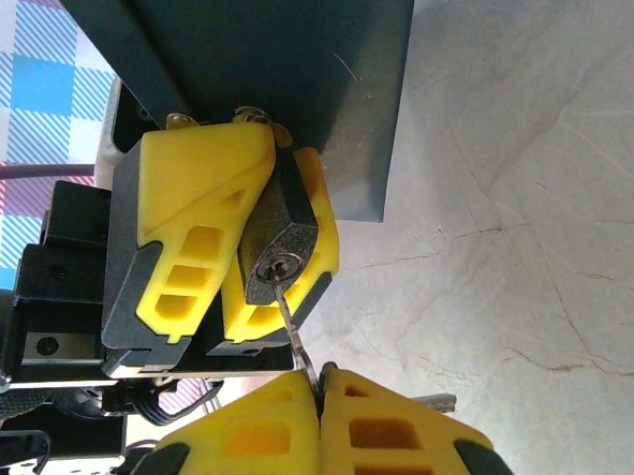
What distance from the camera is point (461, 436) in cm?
6.3

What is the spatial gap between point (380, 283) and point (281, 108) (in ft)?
0.471

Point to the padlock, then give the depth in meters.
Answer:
(279, 260), 0.108 meters

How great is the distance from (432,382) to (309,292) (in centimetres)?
9.4

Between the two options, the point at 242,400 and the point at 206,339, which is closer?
the point at 242,400

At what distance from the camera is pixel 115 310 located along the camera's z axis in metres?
0.110

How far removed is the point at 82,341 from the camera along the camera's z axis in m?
0.137

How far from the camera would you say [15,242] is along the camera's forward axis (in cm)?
68.7

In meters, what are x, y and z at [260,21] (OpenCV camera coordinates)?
(-0.013, -0.049, 0.096)

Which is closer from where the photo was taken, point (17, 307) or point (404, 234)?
point (17, 307)

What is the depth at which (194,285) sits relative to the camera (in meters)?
0.115

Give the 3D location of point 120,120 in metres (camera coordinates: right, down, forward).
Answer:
(-0.080, -0.047, 0.169)

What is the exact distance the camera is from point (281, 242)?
0.337 feet

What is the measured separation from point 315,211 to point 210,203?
0.027 metres

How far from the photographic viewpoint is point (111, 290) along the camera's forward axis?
113mm

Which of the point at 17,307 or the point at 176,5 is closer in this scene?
the point at 176,5

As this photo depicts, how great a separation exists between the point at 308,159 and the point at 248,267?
0.108 feet

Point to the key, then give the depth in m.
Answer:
[290,325], 0.106 m

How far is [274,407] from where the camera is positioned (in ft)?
0.240
